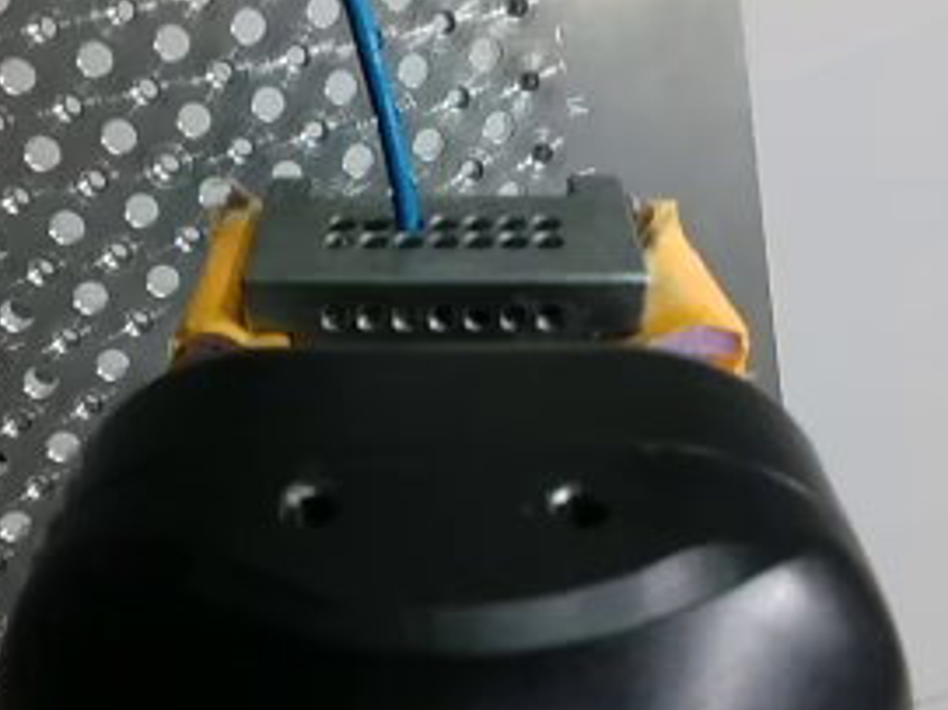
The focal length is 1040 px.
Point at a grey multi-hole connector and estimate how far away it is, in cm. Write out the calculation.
Location: (512, 267)
Edge pixels: (249, 261), (641, 257)
Span in the image = √((641 - 249)² + (261 - 257)²) = 392 px
Real span ≈ 4.3 cm
Depth = focal length × real span / span in the image = 1040 × 4.3 / 392 = 11.4 cm
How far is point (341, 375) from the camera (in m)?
0.086
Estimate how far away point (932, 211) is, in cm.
106.1
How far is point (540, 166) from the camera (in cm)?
29.6
